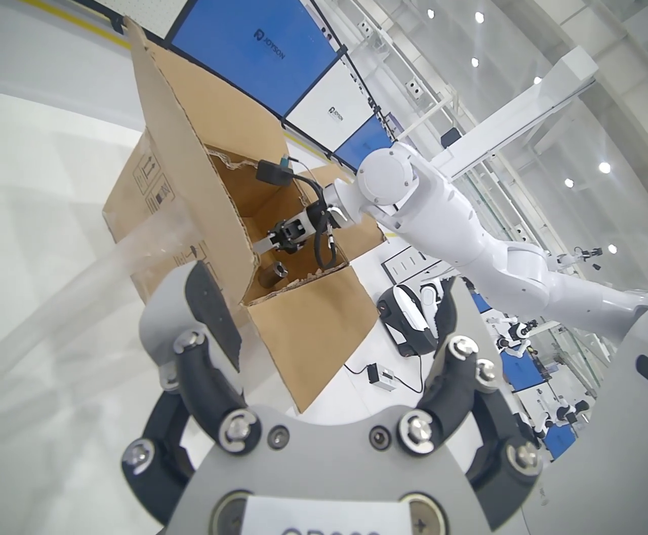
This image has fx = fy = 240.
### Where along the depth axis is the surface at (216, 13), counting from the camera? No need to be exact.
~170cm

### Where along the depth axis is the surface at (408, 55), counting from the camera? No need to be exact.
~536cm

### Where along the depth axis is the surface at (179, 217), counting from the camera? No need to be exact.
~23cm

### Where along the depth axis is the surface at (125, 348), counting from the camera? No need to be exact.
~28cm

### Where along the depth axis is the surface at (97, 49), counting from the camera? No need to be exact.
~129cm

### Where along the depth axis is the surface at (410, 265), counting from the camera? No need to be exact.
~316cm

